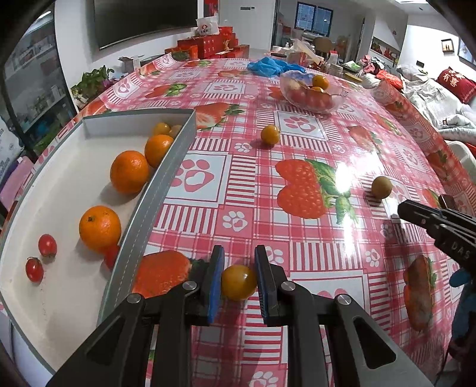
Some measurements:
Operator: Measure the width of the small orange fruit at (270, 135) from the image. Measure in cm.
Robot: ~2.3 cm.
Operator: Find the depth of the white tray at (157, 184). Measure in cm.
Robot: ~13.3 cm.
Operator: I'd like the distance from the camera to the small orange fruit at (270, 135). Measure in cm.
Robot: ~19.6 cm.
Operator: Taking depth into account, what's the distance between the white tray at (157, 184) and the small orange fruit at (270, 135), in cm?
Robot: ~13.3 cm.
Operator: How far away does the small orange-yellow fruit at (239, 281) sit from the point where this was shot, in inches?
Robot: ~4.0 in.
